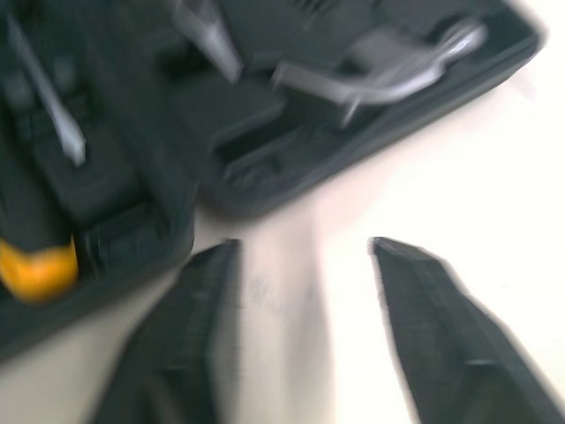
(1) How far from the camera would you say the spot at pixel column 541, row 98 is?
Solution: 17.6 cm.
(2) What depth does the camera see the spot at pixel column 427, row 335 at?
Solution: 6.8 cm.
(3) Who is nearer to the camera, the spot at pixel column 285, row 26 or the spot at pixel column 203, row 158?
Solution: The spot at pixel column 203, row 158.
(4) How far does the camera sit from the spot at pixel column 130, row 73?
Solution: 13.3 cm.
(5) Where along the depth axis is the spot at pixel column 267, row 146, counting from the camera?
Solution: 13.5 cm.
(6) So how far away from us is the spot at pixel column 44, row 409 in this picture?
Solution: 10.6 cm.
